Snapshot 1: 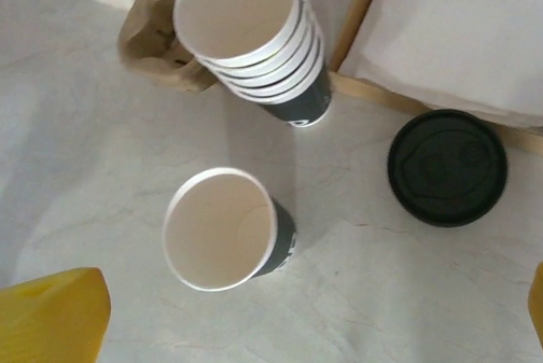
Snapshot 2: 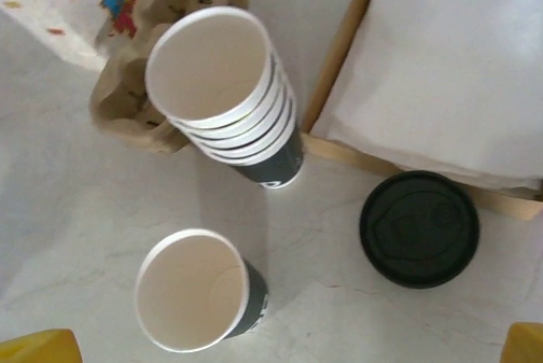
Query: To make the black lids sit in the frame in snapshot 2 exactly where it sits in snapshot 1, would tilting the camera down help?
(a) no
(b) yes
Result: (b)
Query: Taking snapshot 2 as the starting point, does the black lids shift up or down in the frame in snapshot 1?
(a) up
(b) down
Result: (a)
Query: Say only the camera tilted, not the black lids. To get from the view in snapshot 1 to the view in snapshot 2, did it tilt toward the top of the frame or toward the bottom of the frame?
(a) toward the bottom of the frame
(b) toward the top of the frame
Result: (b)
